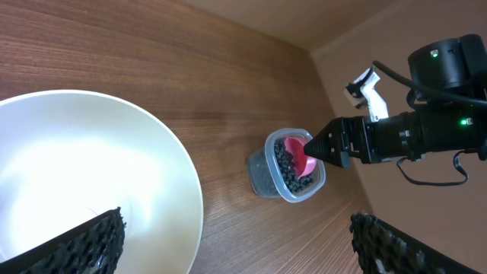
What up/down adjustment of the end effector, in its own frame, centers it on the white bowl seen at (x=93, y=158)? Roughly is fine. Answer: The up/down move of the end effector in its own frame that lines it up with the white bowl seen at (x=93, y=158) is 0.05 m down.
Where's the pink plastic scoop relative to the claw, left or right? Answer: The side of the gripper that the pink plastic scoop is on is the right.
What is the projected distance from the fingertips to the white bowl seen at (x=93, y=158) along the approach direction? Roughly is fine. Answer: Along the gripper's pointing direction, the white bowl lies ahead of the fingertips by 0.13 m.
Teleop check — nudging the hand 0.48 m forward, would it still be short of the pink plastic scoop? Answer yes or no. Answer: No.
